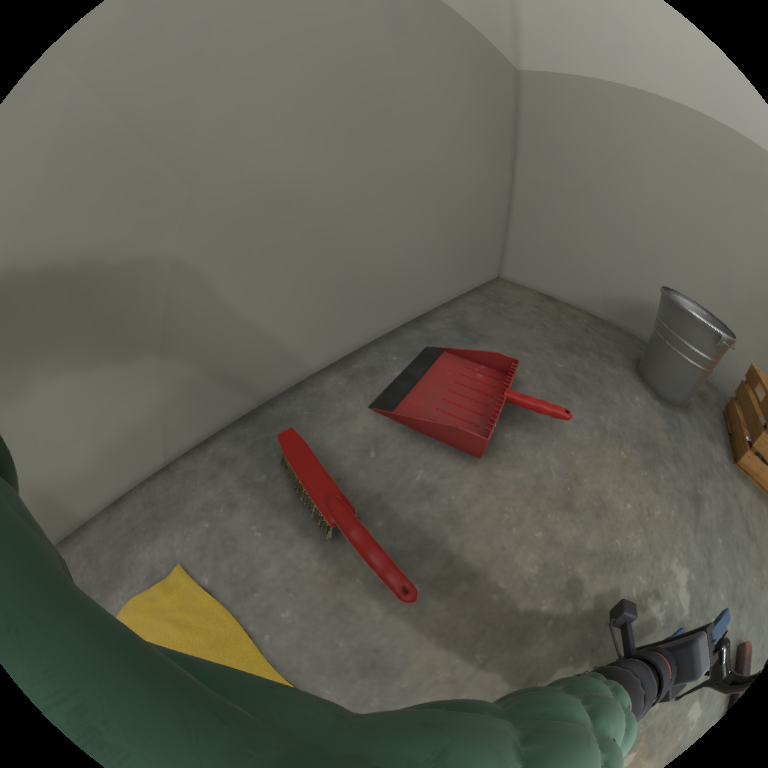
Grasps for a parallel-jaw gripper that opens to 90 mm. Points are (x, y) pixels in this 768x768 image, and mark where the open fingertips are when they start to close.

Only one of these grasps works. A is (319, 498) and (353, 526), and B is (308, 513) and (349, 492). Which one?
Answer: B

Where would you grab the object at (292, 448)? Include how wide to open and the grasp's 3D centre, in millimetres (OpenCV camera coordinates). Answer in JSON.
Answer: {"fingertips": [[315, 523], [355, 500]], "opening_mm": 57, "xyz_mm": [-58, 154, 316]}

